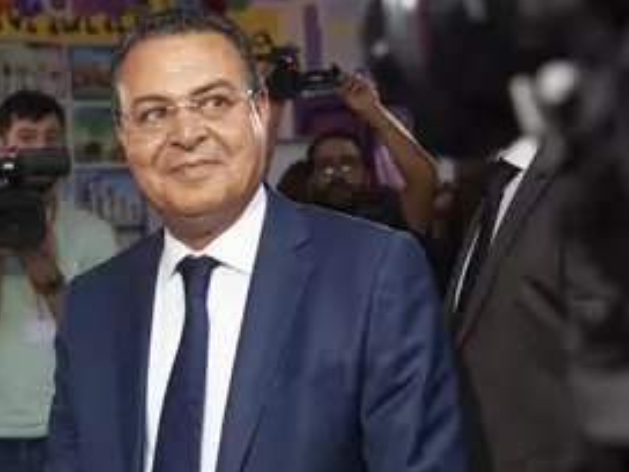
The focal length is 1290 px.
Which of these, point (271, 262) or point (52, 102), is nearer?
point (271, 262)

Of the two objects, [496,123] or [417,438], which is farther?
[417,438]

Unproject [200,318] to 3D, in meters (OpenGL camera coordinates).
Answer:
(-0.13, -0.09, -1.48)

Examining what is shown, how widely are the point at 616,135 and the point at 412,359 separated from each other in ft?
2.91

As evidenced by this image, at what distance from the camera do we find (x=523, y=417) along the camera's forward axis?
1.62 metres

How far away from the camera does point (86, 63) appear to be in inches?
223

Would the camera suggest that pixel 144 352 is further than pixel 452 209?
No

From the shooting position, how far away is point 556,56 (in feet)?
2.12

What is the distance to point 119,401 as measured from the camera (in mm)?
1483

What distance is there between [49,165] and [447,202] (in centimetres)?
106

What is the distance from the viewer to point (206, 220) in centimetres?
151

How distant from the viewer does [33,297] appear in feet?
9.55

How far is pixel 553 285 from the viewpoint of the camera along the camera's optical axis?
157 centimetres

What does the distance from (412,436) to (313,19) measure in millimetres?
4850

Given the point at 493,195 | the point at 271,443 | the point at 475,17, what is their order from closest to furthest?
the point at 475,17 < the point at 271,443 < the point at 493,195

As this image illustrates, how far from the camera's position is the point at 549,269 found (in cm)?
157

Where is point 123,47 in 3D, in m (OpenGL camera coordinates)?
(-0.24, 0.23, -1.59)

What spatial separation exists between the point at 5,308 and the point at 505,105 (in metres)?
2.35

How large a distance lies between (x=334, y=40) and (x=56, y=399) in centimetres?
452

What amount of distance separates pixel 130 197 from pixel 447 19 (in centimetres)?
516

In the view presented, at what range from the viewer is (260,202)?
5.10ft

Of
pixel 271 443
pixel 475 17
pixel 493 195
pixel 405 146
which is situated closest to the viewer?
pixel 475 17

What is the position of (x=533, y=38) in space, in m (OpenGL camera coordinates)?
(0.10, 0.09, -0.64)
